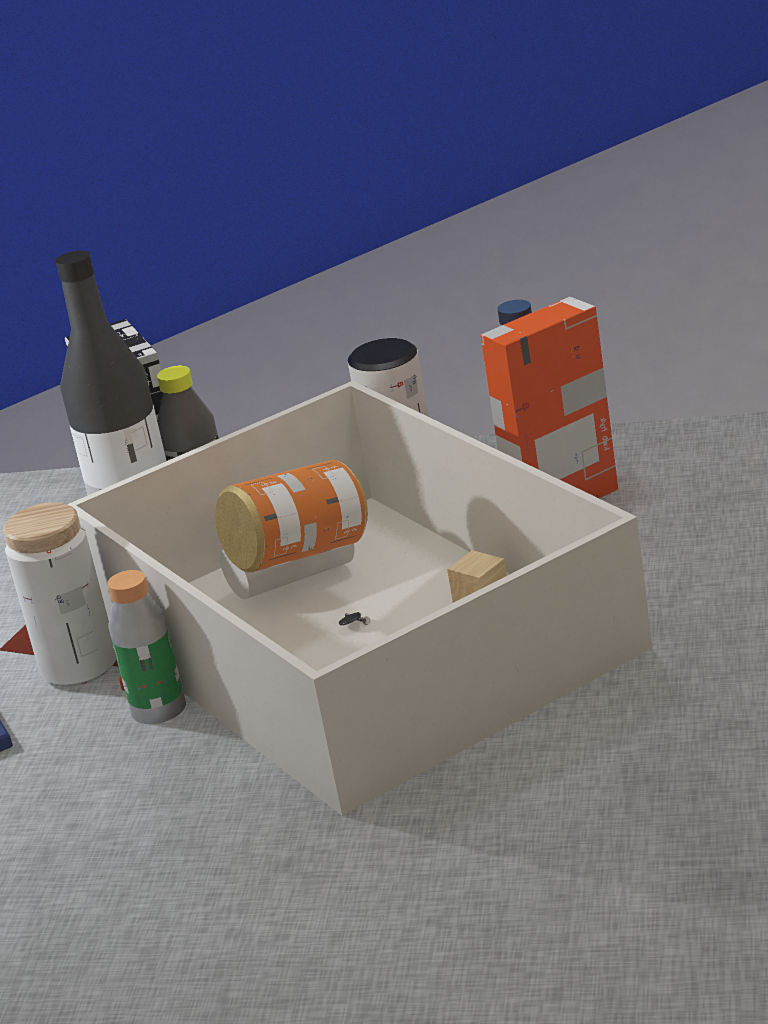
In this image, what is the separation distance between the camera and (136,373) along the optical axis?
1.847 meters

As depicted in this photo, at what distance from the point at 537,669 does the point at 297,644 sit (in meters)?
0.243

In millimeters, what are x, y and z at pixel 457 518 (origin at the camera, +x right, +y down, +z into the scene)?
(64, 6, 1853)

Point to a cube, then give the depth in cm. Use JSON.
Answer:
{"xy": [474, 573], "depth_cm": 175.5}

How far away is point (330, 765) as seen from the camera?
1.531 m

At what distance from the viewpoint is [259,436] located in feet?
6.184

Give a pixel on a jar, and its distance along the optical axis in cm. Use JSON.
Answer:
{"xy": [59, 594], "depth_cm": 172.5}

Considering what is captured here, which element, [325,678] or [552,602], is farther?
[552,602]

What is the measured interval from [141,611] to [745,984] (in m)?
0.579

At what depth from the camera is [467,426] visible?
402.5 centimetres

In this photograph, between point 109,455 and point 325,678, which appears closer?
point 325,678

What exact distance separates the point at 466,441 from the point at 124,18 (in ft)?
9.224

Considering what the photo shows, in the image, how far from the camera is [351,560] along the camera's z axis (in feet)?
6.102

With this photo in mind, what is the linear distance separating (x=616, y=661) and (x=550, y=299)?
2.898 metres

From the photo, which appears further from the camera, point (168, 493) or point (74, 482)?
point (74, 482)

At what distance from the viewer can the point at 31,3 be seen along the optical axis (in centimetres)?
422.4

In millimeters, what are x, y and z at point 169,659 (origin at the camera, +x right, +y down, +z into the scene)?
(-171, 118, 1688)

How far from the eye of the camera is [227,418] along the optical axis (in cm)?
423.3

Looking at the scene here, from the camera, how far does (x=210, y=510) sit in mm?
1880
